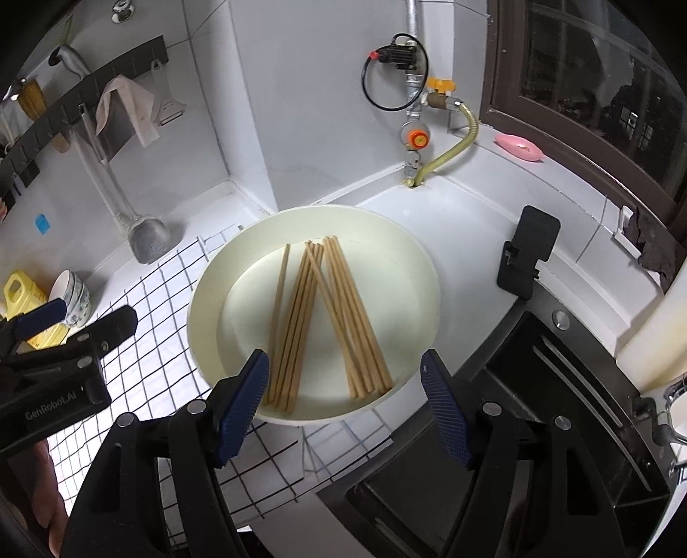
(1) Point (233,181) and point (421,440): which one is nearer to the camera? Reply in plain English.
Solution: Point (421,440), I think.
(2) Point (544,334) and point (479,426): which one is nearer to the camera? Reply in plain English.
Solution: Point (479,426), I think.
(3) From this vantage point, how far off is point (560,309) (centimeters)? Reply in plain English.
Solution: Maybe 32.2 cm.
